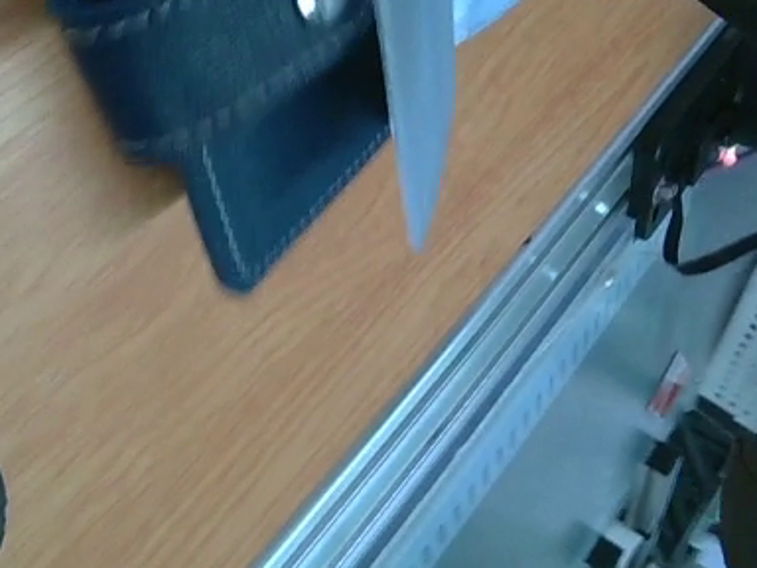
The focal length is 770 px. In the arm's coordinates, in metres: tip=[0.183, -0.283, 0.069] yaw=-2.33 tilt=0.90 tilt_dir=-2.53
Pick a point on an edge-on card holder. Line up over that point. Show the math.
Edge-on card holder: at (217, 20)
Where the gripper would land: (73, 271)
Offset right in the image ≈ 0.010 m
Offset up in the image ≈ 0.049 m
Image right, in the arm's axes = (cos(yaw), sin(yaw)) = (cos(-2.33), sin(-2.33)) = (-0.688, -0.725)
Image up, in the arm's axes = (-sin(yaw), cos(yaw)) = (0.725, -0.688)
Move = offset right × image right + offset up × image up = 0.010 × (-0.688, -0.725) + 0.049 × (0.725, -0.688) = (0.029, -0.041) m
Target = tip + move = (0.183, -0.283) + (0.029, -0.041) = (0.212, -0.324) m
Distance to move = √(0.029² + (-0.041)²) = 0.050 m
Lined up before the move (within 0.02 m)? 0.050 ≥ 0.02, so no
